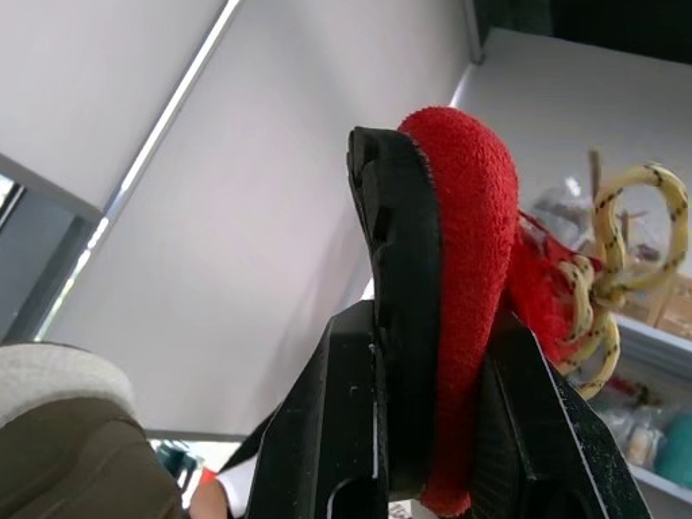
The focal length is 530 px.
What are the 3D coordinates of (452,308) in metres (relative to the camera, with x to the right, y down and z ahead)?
(0.015, 0.007, 0.073)

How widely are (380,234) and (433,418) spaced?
2.7 centimetres

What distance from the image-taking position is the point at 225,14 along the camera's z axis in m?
1.188

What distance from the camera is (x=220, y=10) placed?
116.9 centimetres

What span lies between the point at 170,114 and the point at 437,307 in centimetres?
117.3

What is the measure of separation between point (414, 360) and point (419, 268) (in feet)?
0.041

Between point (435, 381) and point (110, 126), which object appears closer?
point (435, 381)

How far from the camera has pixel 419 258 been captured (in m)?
0.073

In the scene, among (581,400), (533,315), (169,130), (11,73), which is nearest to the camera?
(581,400)

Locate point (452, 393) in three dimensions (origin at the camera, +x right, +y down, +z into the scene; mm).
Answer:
(15, 19, 74)

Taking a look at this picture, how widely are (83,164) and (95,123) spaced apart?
0.078m

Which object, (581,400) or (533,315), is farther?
(533,315)

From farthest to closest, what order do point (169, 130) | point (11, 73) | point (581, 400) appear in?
point (169, 130) → point (11, 73) → point (581, 400)

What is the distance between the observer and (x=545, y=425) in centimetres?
6.2

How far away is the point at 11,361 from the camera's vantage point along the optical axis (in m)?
0.221

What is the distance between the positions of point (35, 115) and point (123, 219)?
0.931ft

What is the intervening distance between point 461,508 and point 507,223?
0.146 feet

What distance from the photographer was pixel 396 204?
0.246 feet

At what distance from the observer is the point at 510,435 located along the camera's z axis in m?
0.062

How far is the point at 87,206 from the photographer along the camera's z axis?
1037 mm

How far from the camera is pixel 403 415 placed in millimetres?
73

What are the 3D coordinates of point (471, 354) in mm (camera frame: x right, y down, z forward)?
(18, 13, 74)

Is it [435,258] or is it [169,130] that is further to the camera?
[169,130]
